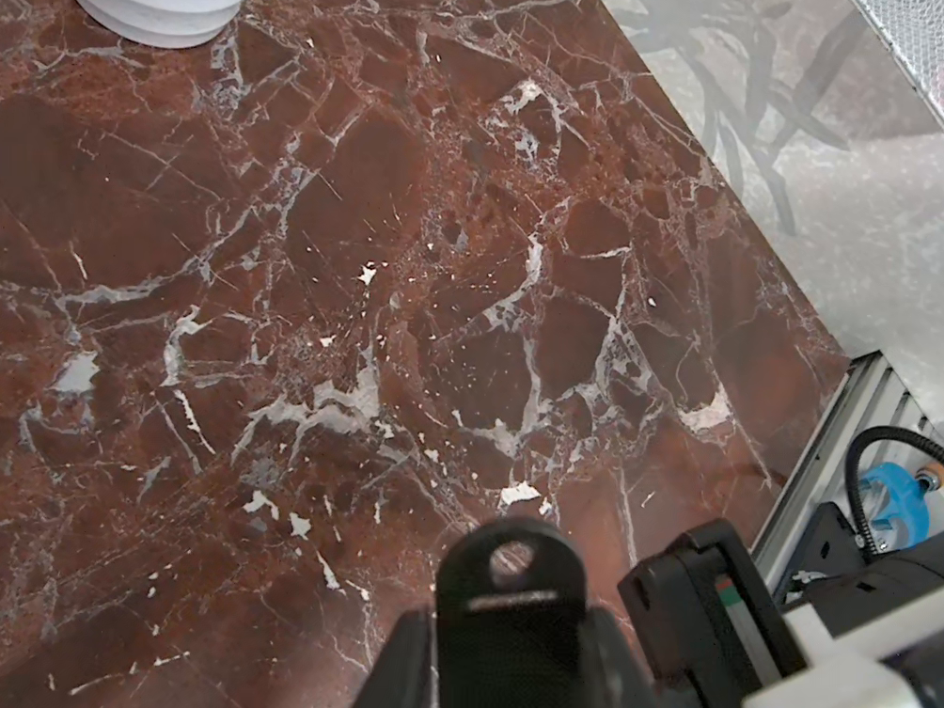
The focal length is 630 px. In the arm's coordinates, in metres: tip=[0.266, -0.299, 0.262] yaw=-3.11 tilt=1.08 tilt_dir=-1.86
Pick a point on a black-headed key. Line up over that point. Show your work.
Black-headed key: pixel (506, 686)
Spot straight below the gripper: (501, 652)
Offset right in the image ≈ 0.001 m
Offset up in the image ≈ -0.004 m
Image right, in the arm's axes = (cos(yaw), sin(yaw)) = (cos(-3.11), sin(-3.11)) = (-1.000, -0.032)
Image up, in the arm's axes = (-sin(yaw), cos(yaw)) = (0.032, -1.000)
Move = offset right × image right + offset up × image up = 0.001 × (-1.000, -0.032) + (-0.004) × (0.032, -1.000) = (-0.001, 0.004) m
New position = tip + move = (0.266, -0.299) + (-0.001, 0.004) = (0.265, -0.295) m
Distance to move = √((-0.001)² + 0.004²) = 0.004 m
Lined up already (within 0.02 m)? 0.004 < 0.02, so yes
